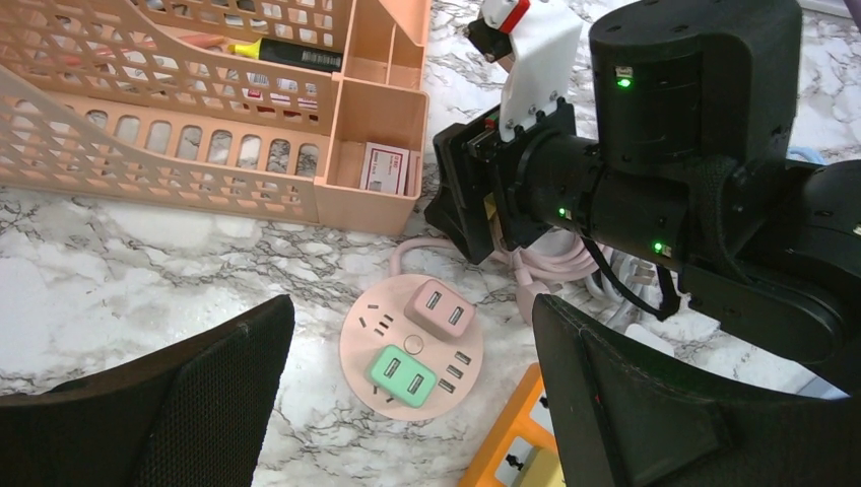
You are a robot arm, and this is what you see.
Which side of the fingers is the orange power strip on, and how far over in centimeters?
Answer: right: 6.9 centimetres
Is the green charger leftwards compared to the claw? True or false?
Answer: true
